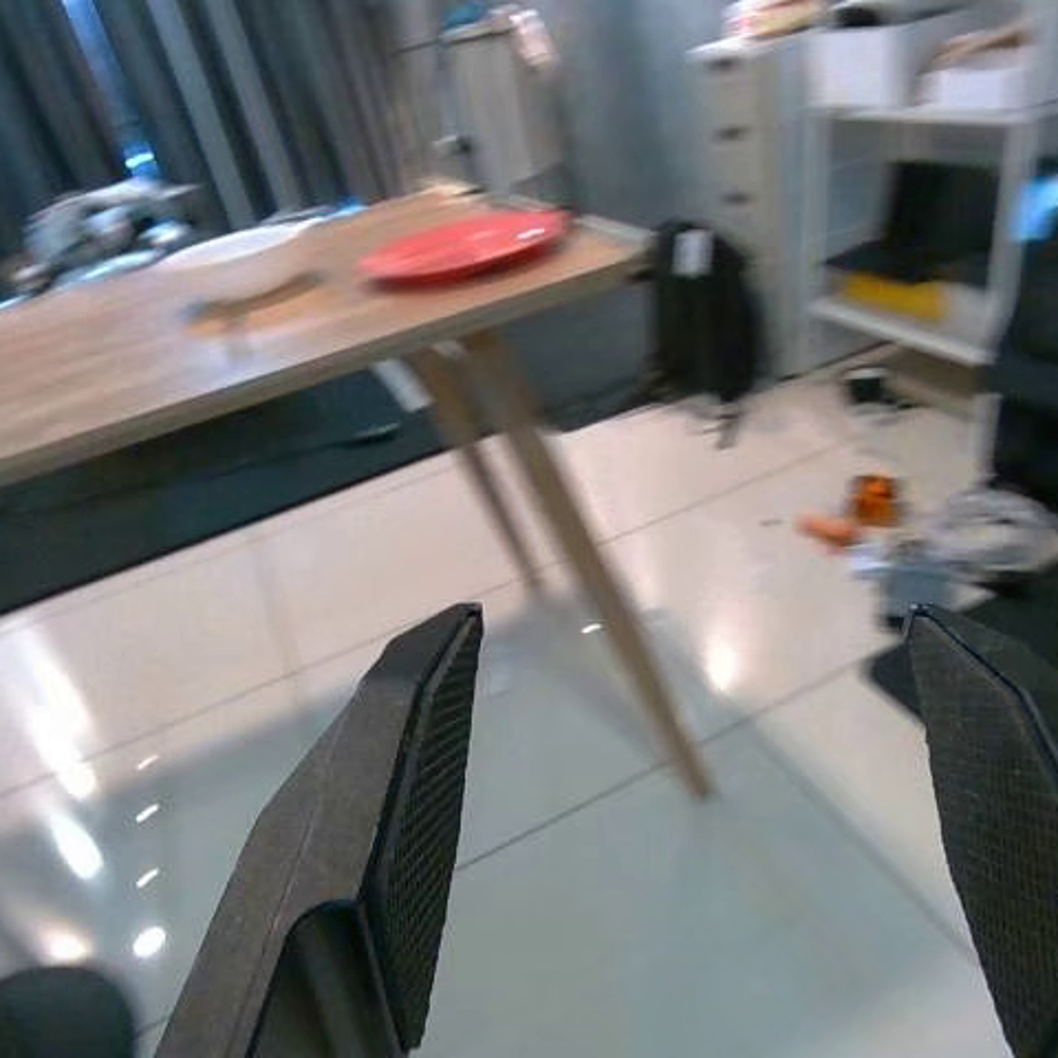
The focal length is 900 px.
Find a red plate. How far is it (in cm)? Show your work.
Position in the image: (461, 243)
Edge pixels: (366, 276), (570, 219)
Span in pixels = sqrt((570 - 366)^2 + (276 - 219)^2) = 212 px
Actual span ≈ 19.5 cm
Depth = focal length * actual span / span in pixels = 900 * 19.5 / 212 = 82.8 cm
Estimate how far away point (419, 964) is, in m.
0.08
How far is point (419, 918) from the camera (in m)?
0.08
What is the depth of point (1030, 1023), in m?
0.08
